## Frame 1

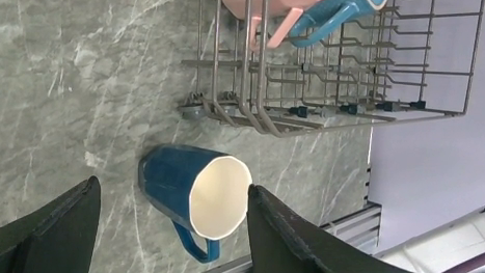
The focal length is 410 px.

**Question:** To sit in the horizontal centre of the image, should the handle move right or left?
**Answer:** left

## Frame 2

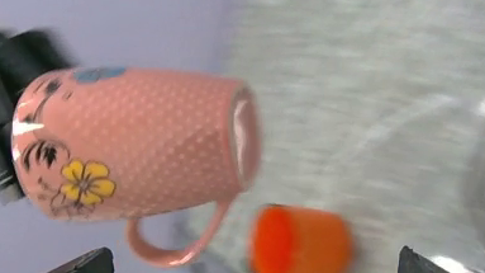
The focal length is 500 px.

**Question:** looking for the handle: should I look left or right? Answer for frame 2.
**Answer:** left

